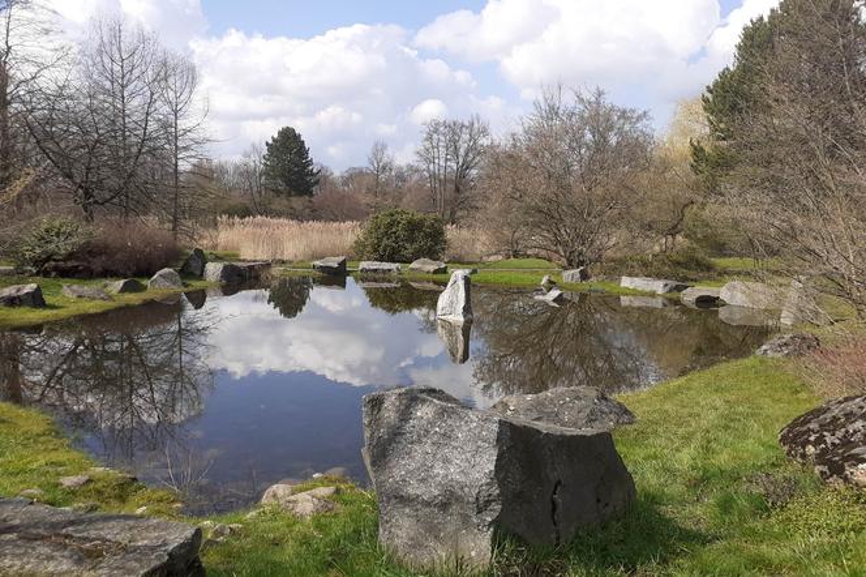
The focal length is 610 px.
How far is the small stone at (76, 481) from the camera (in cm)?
674.2
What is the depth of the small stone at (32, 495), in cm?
609.8
